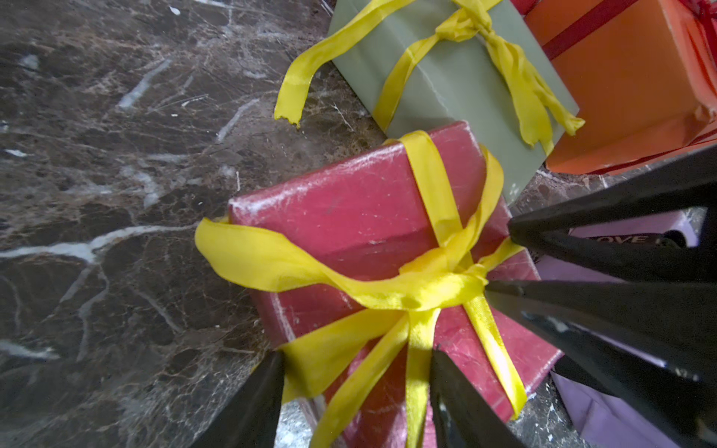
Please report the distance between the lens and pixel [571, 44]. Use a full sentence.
The estimated depth of pixel [571, 44] from the camera is 9.9 in.

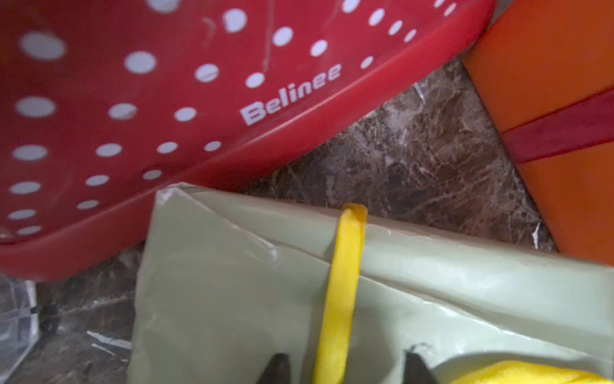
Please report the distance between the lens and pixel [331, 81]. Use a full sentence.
The estimated depth of pixel [331, 81] from the camera is 5.0 in.

